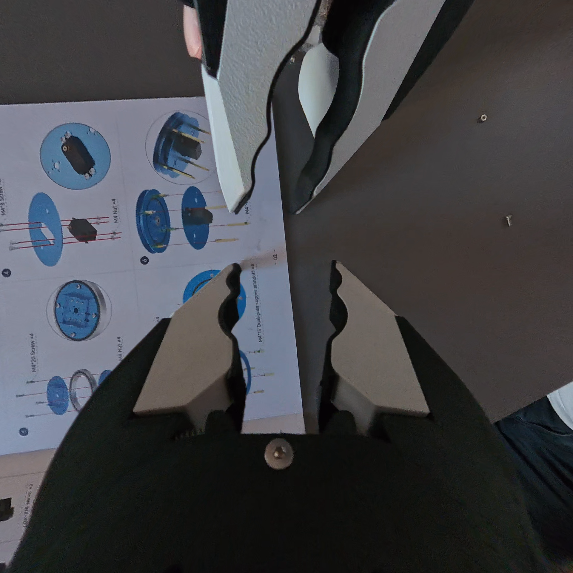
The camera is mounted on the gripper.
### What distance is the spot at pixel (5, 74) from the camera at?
14.2 cm

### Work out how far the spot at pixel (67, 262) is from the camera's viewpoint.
14.7 cm

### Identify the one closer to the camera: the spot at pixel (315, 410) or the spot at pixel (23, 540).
the spot at pixel (23, 540)

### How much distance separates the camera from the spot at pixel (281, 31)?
7.2 cm

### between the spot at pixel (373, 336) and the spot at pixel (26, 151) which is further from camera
the spot at pixel (26, 151)

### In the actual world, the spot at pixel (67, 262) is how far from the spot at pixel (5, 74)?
11.5 cm

